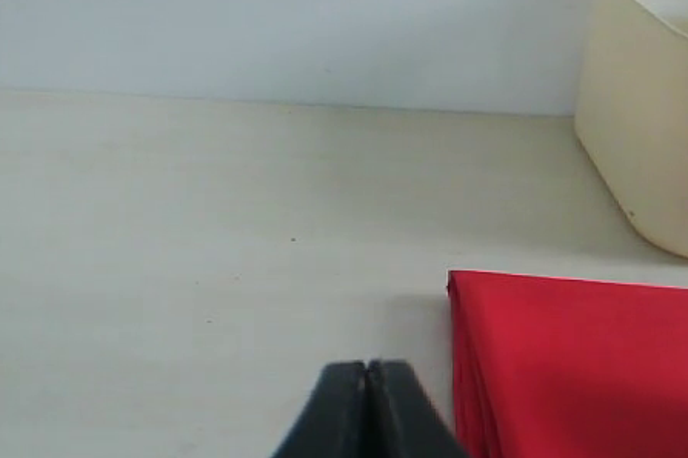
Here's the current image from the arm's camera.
(1) Tell me the along-axis distance from the gripper's tips to the red cloth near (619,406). Roughly is fine.
Solution: Approximately 19 cm.
(2) Say whether the arm needs to shift left or right to align with the red cloth.
Solution: Right for the red cloth.
